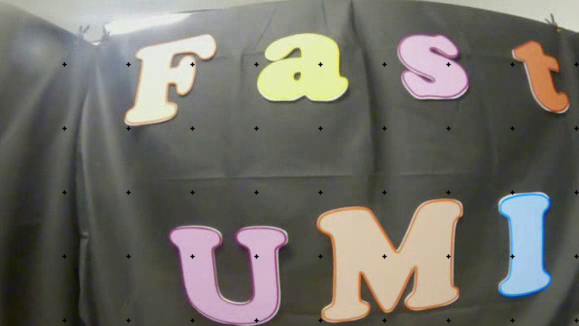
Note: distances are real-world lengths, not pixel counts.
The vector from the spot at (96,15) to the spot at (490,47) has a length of 137.2 cm.
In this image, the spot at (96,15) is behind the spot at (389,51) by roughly 18.7 cm.
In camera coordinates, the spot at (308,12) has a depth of 90.5 cm.
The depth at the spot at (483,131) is 72.7 cm.
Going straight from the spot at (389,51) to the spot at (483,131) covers 34.4 cm.
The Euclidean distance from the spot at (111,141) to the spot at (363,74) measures 75.6 cm.
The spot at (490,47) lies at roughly 77.2 cm from the camera.
